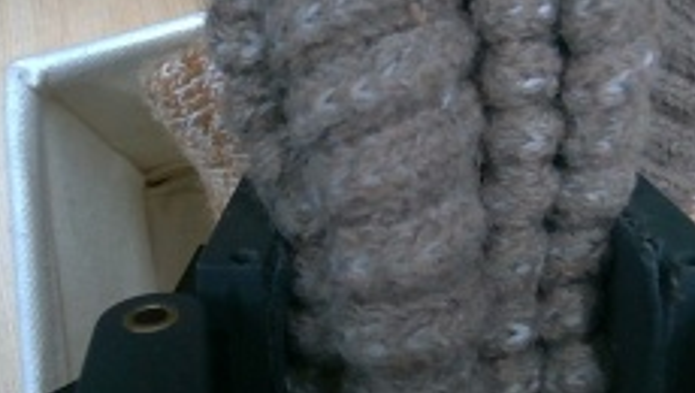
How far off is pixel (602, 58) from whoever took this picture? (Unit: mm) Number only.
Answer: 79
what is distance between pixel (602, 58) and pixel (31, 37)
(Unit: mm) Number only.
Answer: 206
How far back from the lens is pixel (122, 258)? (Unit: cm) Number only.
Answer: 17.5
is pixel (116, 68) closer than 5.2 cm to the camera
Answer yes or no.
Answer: No
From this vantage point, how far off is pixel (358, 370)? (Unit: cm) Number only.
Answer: 7.7
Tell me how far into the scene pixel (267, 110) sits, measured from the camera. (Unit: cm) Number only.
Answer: 8.1
